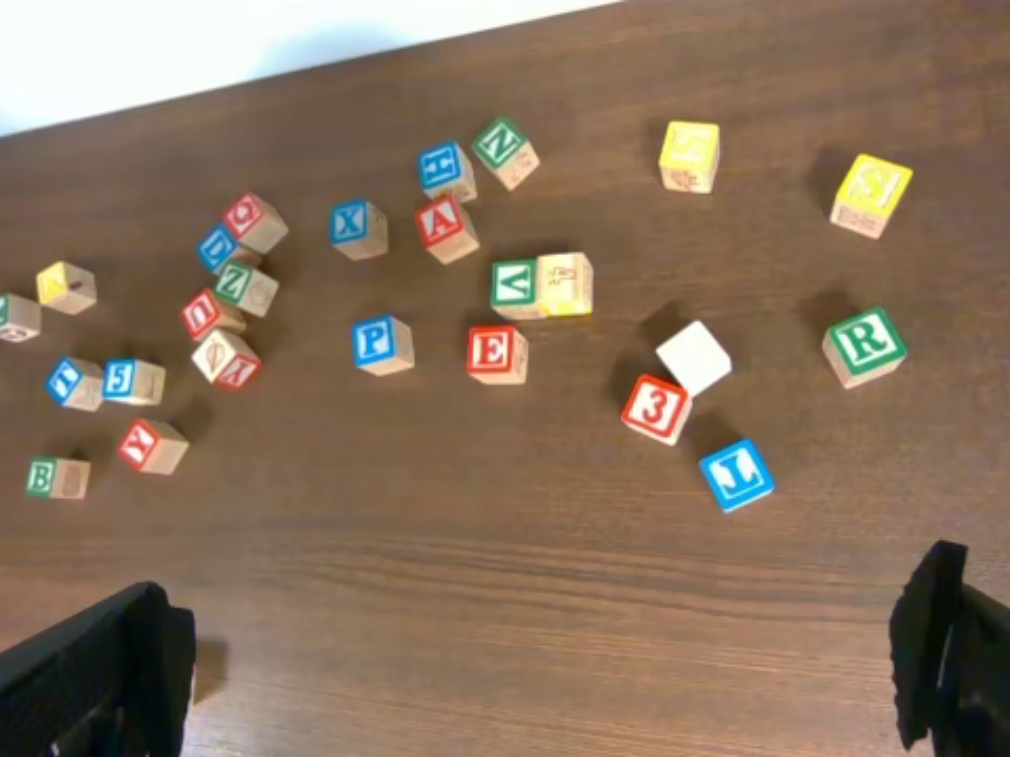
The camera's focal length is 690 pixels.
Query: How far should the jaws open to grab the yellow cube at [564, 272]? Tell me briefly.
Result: Approximately 0.034 m.
